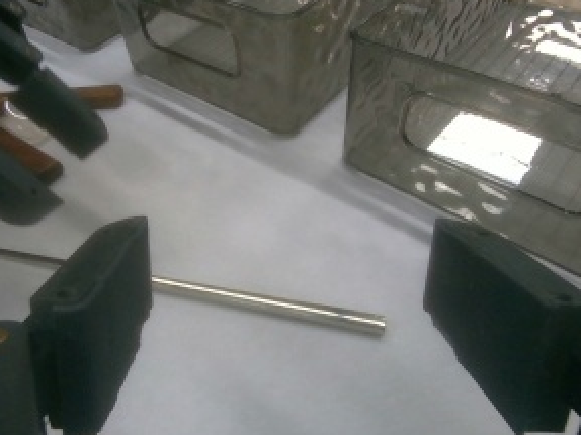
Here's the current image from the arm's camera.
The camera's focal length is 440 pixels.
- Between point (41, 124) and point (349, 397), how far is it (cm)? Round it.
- 18 centimeters.
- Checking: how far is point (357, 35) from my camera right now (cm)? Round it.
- 20 centimeters.
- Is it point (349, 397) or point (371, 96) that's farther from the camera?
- Point (371, 96).
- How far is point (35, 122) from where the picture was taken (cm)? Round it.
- 19 centimeters.
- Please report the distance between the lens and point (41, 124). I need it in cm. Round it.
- 19 centimeters.
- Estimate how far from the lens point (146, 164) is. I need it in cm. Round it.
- 26 centimeters.
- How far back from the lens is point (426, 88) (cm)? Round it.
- 19 centimeters.
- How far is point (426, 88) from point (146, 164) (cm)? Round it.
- 16 centimeters.
